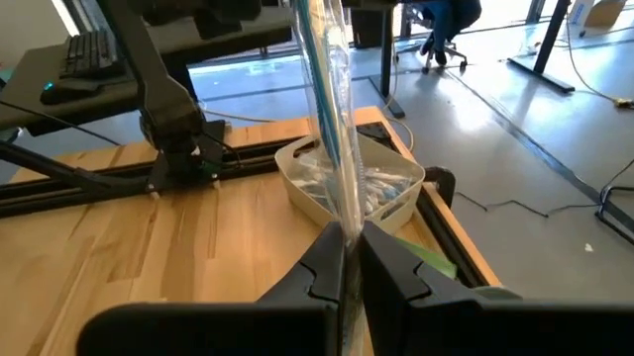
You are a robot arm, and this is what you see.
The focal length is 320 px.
At what distance from the camera does point column 407, row 92 appear, in cm? Just the number.
Answer:
271.9
What's the depth of point column 548, row 35 in this frame, in cm? Just the number.
Answer:
259.0
is the camera less than 50 cm away from point column 40, row 138
True or false?
Answer:
false
Which is farther out, point column 182, row 194 or the wrapped toothbrush at column 332, row 130?
Answer:
point column 182, row 194
Please tell me the depth of point column 298, row 105 as seen from the camera. Report lengths in cm. Just the number.
Answer:
261.6
How much distance separates the camera from point column 95, row 78, in cm? Just the number.
Answer:
79.8
